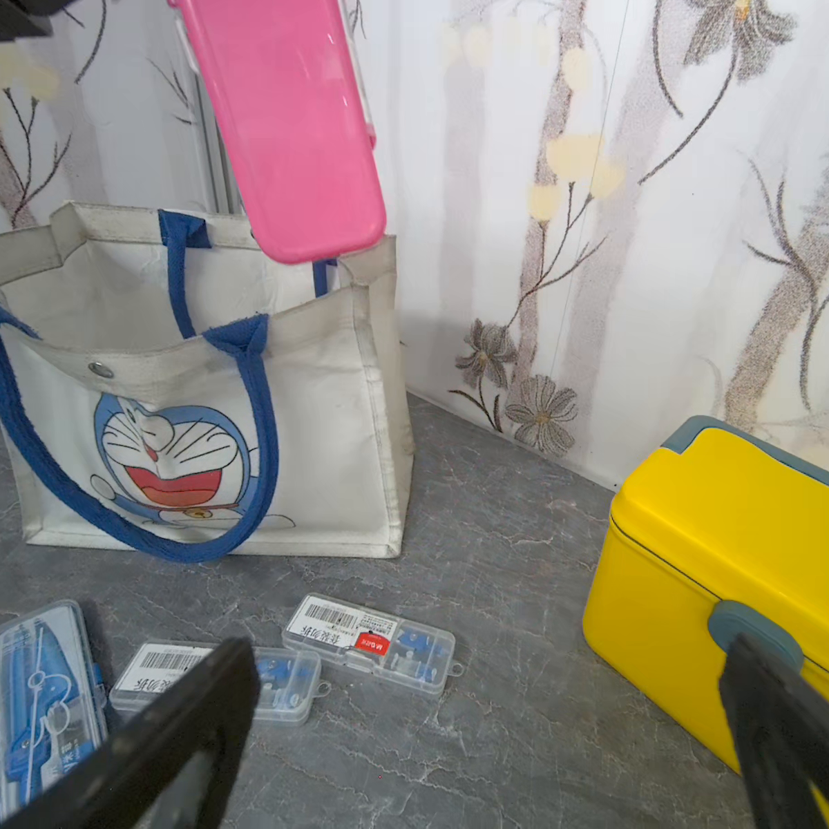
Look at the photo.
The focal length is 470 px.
Suppose the planner flips the frame vertically. Which side, left or right, holds the canvas bag at [197, 372]?
left
Ignoring the half of the frame that the canvas bag at [197, 372] is missing from, which half remains to look at, right or left?
left
